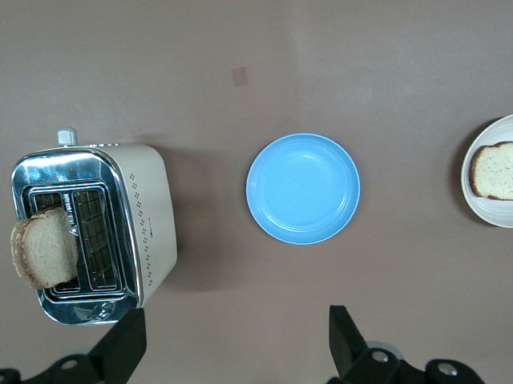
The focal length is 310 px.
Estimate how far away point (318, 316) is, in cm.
61.0
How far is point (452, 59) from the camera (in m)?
0.514
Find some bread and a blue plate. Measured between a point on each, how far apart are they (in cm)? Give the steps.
Bread: pixel (43, 246), depth ≈ 39.0 cm
Blue plate: pixel (303, 180), depth ≈ 55.4 cm
Offset across the image ≈ 36.3 cm
Depth offset = 55.4 - 39.0 = 16.4 cm
Distance = sqrt(offset across the image^2 + depth offset^2) = sqrt(36.3^2 + 16.4^2) = 39.8 cm
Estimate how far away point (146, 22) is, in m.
0.526
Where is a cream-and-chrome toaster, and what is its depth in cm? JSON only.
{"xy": [111, 187], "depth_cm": 39.4}
